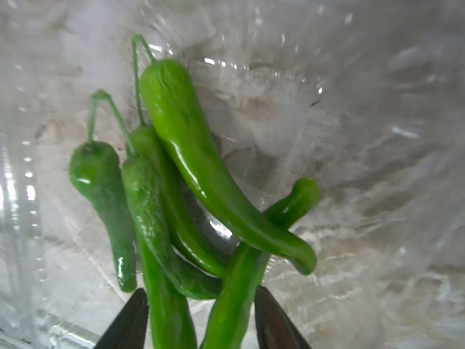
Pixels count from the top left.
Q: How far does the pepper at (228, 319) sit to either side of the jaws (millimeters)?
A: 11 millimeters right.
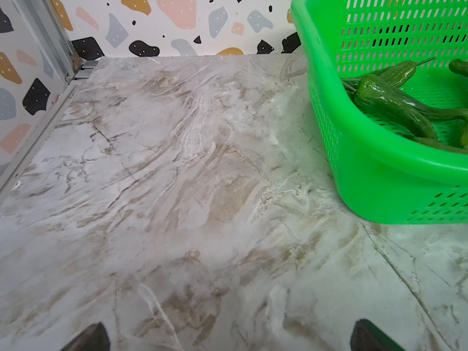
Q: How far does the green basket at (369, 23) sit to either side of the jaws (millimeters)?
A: 151 millimeters right.
